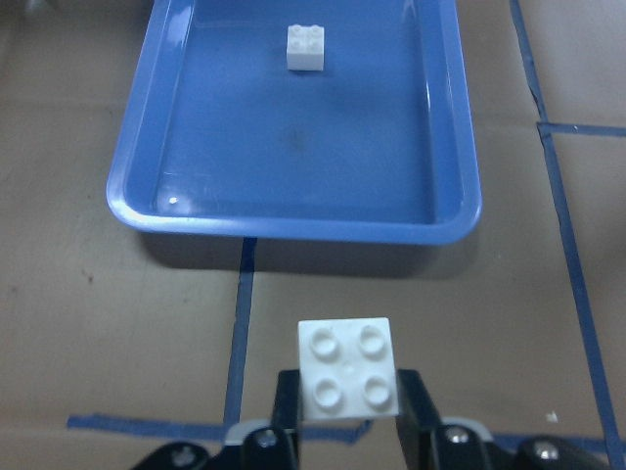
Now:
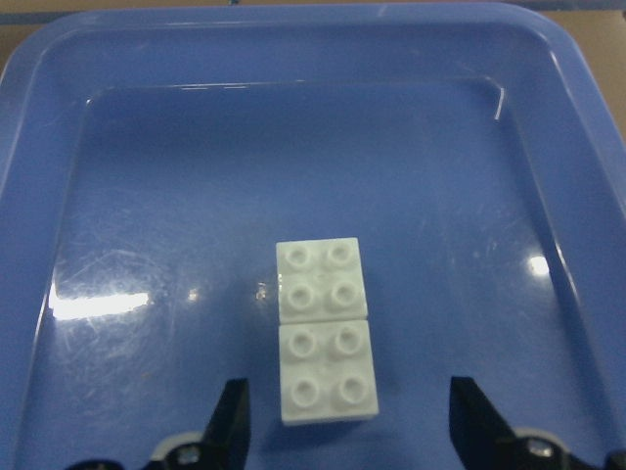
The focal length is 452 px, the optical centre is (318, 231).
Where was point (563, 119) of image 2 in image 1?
out of view
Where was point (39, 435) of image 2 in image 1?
[185, 92]
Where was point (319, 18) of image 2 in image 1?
out of view
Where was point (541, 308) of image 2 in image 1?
[405, 72]
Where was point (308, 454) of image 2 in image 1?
[293, 109]
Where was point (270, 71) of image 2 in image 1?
out of view
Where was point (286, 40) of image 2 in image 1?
out of view
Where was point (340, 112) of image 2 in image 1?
out of view
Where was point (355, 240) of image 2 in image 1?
[323, 29]
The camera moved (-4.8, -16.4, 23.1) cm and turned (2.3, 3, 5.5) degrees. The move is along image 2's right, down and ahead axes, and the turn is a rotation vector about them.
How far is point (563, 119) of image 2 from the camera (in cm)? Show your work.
In image 1: out of view, so can't triangulate
Estimated depth: about 20.6 cm
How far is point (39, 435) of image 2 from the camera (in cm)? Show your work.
In image 1: (185, 92)
Lens distortion: small
With the camera's turn undone = (185, 92) rotated by (-2.3, -3, -5.5) degrees = (148, 124)
Parallax in y = 124 - 435 = -311 px
Pixels from centre = 124 - 231 = -107 px
Depth = (focal length * move down - pixels from centre * move ahead) / parallax = (452 * (-16.4) - (-107) * 23.1) / (-311) = (-7412.8 - (-2471.7)) / (-311) = -4941.1 / (-311) = 15.9 cm
